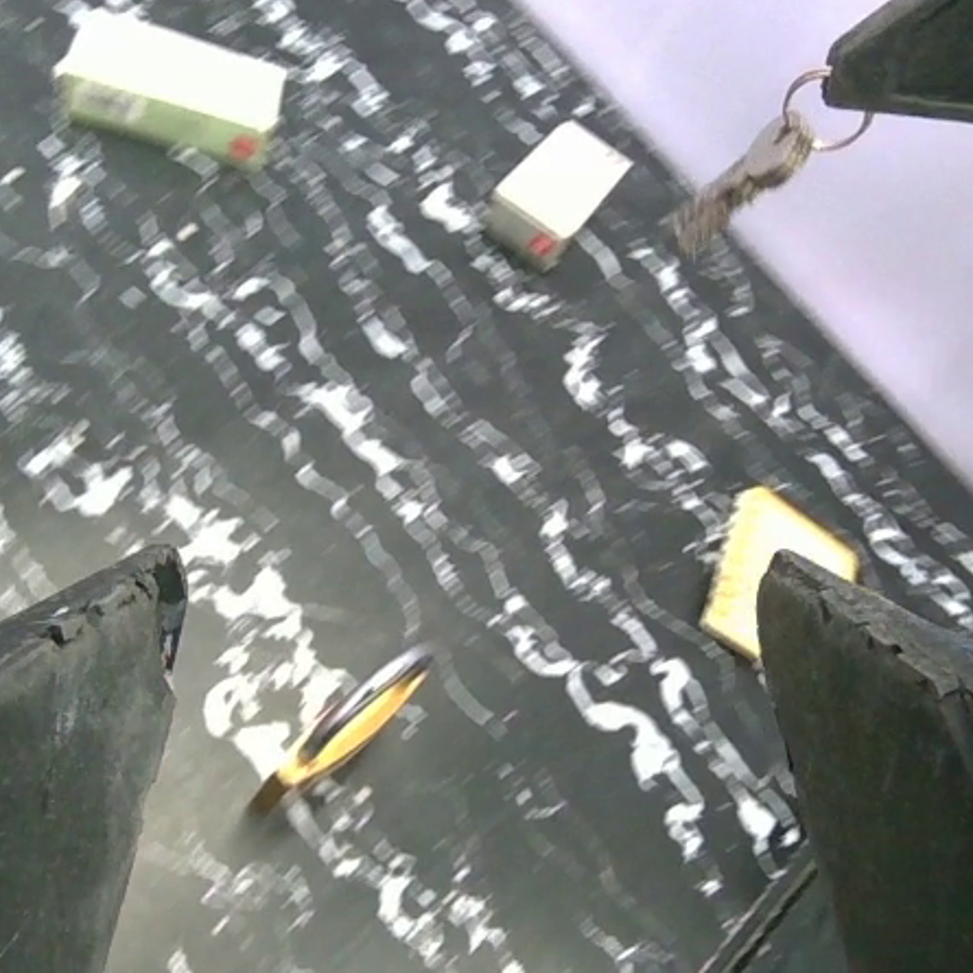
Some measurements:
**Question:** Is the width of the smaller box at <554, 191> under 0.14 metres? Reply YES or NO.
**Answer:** YES

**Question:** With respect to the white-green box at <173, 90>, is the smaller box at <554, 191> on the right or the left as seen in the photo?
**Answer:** right

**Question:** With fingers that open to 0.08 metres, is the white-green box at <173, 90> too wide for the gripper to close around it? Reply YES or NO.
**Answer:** NO

